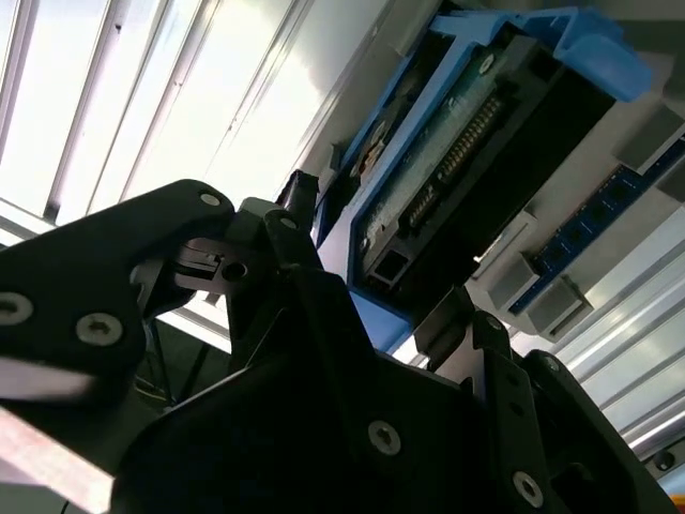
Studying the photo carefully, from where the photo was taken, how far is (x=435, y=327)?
12.7cm

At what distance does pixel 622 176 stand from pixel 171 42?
0.26 metres

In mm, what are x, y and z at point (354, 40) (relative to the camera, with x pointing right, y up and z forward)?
(8, 113, 222)

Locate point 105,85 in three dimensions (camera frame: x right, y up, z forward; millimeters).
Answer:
(-134, 97, 240)

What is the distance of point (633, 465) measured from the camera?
0.09m

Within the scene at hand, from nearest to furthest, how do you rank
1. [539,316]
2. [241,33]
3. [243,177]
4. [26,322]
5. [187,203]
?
[26,322] < [187,203] < [241,33] < [243,177] < [539,316]

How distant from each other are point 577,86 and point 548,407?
7.4 cm

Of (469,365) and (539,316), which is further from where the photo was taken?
(539,316)

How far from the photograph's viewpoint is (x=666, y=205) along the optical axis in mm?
255

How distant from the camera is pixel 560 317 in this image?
0.892 feet

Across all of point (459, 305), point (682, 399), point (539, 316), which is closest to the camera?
point (459, 305)

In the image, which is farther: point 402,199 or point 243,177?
point 243,177

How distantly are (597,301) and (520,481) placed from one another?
280mm

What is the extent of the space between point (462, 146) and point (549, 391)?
0.212 feet

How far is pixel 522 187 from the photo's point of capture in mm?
97

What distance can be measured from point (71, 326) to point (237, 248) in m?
0.04

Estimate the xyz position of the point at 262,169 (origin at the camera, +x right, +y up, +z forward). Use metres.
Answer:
(-0.048, 0.052, 0.262)

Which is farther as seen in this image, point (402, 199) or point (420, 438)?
point (402, 199)

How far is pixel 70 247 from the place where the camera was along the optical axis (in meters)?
0.07

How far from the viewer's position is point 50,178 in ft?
0.89

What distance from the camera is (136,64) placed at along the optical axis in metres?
0.23

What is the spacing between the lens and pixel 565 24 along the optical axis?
3.35 inches

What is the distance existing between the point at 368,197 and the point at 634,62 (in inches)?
3.01
